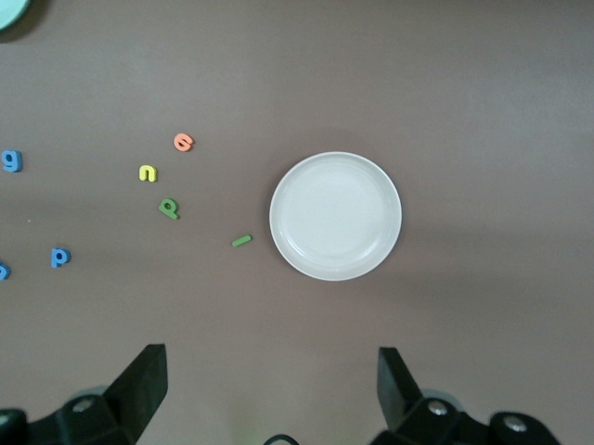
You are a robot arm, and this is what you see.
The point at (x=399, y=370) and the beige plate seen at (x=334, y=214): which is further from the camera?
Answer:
the beige plate seen at (x=334, y=214)
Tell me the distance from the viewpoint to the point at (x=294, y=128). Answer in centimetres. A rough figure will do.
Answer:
approx. 54 centimetres
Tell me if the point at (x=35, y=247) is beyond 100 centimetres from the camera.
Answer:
no
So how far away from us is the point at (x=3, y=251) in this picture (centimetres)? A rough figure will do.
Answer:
approx. 59 centimetres
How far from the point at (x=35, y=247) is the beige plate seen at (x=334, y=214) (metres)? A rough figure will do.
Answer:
approx. 0.50 metres
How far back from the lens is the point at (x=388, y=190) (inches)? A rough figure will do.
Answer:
approx. 21 inches
